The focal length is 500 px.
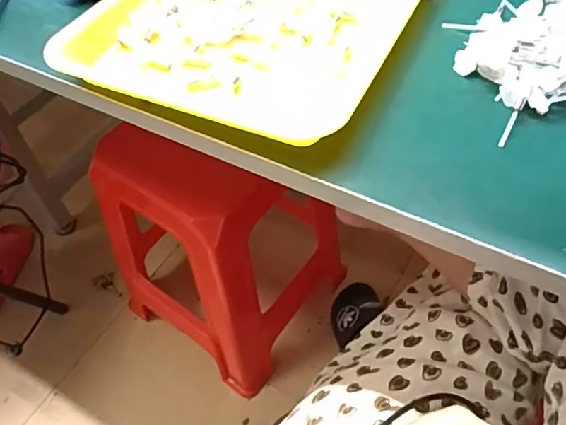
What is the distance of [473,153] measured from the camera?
34.7 cm

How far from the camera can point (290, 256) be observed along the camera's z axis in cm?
92.7

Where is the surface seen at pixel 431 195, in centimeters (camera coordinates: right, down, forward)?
(9.8, -1.1, 32.8)

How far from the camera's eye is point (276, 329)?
932 millimetres

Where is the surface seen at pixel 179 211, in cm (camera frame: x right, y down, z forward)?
(-14.4, -0.2, 69.7)

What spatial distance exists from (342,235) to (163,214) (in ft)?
1.731

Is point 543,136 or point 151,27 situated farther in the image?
point 151,27

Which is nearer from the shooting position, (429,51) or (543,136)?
(543,136)

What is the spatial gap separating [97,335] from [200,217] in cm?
55.8

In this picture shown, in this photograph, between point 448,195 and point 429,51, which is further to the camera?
point 429,51

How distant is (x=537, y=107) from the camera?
0.366 m

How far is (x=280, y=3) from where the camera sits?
46.7 centimetres

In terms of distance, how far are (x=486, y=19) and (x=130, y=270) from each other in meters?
0.748

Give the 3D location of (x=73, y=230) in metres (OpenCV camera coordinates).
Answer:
(-0.534, 0.046, 1.278)

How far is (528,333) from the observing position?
442mm

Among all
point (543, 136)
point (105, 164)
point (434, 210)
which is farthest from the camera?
point (105, 164)

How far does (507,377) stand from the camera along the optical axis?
0.473m

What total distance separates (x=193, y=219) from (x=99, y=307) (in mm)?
566

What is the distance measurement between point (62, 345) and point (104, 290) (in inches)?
5.59

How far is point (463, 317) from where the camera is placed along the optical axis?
0.505 metres

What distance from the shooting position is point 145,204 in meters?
0.736

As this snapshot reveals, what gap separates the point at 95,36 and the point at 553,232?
15.38 inches

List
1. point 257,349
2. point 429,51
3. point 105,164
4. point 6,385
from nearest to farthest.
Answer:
point 429,51
point 105,164
point 257,349
point 6,385
